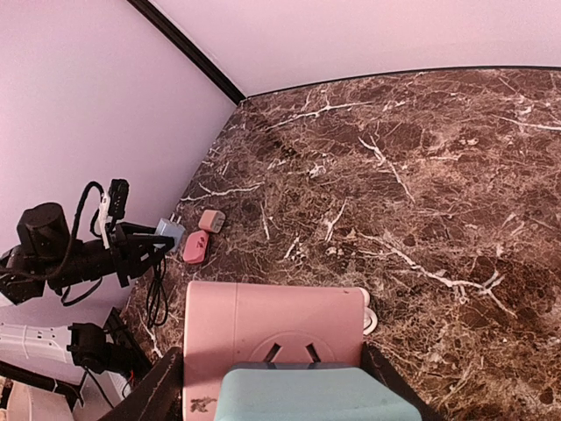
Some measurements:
- lens-to-point (226, 305) distance: 9.0 cm
- measured depth of point (294, 303): 9.3 cm
- lens-to-point (29, 334) distance: 40.3 cm
- distance camera to point (166, 324): 54.5 cm
- depth to point (379, 183): 41.6 cm
- distant one of point (415, 166), point (243, 23): point (243, 23)
- range point (379, 183) to point (166, 324): 47.1 cm
- range point (243, 23) to point (226, 305): 70.2 cm
